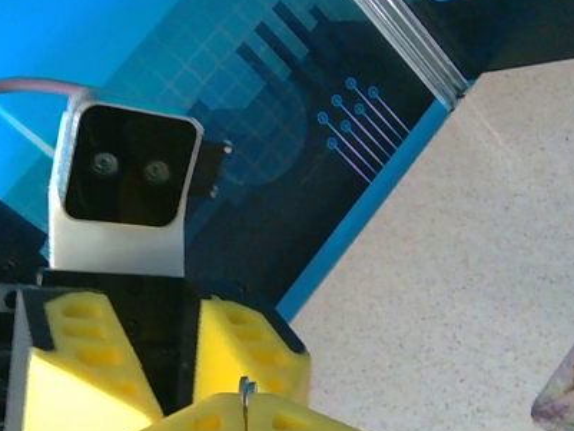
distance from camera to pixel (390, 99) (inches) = 37.3
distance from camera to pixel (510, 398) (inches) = 19.4
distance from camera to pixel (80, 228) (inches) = 7.3
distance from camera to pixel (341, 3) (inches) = 35.1
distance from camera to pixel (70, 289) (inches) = 6.5
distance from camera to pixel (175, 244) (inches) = 7.9
